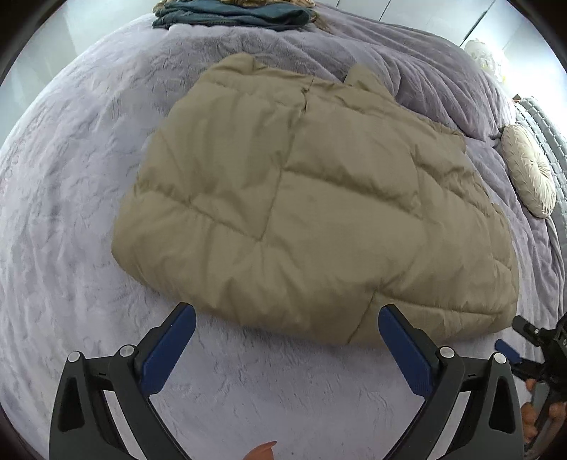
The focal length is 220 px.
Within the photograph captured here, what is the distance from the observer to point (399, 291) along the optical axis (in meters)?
0.135

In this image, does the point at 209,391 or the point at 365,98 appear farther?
the point at 365,98

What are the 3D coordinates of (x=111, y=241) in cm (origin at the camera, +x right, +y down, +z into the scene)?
(-15.7, 0.0, 15.1)

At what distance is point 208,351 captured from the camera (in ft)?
0.481

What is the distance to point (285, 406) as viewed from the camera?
5.87 inches

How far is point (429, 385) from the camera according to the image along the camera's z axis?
50 mm

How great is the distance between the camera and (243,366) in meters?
0.152

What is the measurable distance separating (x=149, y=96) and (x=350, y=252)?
0.852 ft

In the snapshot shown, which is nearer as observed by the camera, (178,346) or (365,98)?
(178,346)

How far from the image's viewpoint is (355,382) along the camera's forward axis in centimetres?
16.9

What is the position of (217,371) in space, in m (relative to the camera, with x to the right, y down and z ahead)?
(-0.054, 0.102, 0.144)

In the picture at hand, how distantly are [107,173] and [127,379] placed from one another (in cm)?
21.2

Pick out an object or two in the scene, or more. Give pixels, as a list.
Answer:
- lavender bed blanket [71,212]

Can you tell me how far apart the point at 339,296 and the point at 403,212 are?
8.4 centimetres

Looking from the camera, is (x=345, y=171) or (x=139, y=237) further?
(x=345, y=171)

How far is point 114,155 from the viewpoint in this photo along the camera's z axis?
16.8cm

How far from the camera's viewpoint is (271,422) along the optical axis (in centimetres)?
14.1

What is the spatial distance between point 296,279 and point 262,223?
0.138 feet
